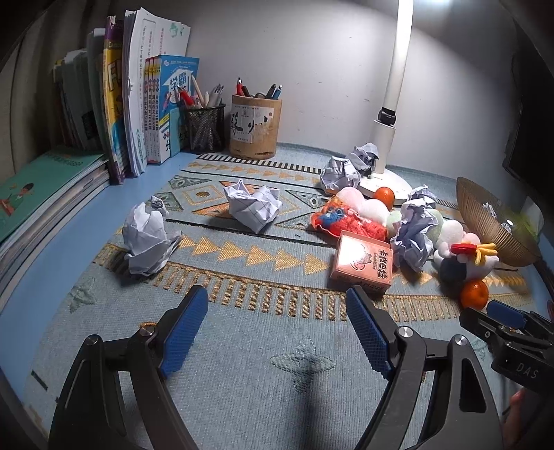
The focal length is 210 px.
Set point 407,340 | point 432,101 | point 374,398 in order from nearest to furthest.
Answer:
point 407,340
point 374,398
point 432,101

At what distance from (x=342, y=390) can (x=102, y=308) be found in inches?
7.84

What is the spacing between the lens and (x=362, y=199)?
26.3cm

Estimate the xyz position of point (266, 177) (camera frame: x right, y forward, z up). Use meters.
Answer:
(-0.014, 0.339, 0.087)

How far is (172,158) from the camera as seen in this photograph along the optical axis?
1.248 feet

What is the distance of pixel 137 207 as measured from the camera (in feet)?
0.516

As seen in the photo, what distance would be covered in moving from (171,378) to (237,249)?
134 millimetres

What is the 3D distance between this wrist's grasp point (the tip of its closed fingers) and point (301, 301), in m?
0.049

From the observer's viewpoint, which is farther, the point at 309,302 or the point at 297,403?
the point at 309,302

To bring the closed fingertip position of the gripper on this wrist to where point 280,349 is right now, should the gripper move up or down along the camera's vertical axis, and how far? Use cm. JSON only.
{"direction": "down", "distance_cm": 4.9}

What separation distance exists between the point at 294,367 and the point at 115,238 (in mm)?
224

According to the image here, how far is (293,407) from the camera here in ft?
0.328

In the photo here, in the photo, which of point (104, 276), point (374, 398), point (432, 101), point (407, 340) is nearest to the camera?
point (407, 340)

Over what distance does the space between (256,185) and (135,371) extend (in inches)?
11.52

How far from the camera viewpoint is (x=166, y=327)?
72mm

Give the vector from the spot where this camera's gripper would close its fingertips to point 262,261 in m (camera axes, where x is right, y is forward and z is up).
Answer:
(-0.011, 0.068, 0.006)

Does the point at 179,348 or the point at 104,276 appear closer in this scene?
the point at 179,348

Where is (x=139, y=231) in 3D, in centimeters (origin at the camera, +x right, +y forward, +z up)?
(-10.7, 14.4, 0.0)

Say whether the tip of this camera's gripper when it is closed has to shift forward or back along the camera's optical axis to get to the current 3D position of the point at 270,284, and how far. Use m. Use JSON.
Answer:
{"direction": "forward", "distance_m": 0.049}

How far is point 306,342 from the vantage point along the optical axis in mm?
139

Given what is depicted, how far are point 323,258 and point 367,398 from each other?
0.456ft

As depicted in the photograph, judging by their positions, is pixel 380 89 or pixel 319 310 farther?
pixel 380 89

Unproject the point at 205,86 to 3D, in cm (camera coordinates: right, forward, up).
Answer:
(-15.6, 38.1, 32.5)

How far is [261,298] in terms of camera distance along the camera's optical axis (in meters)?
0.166

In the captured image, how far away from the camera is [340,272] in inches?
6.84

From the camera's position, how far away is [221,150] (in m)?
0.425

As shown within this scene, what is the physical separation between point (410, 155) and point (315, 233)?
38.3 centimetres
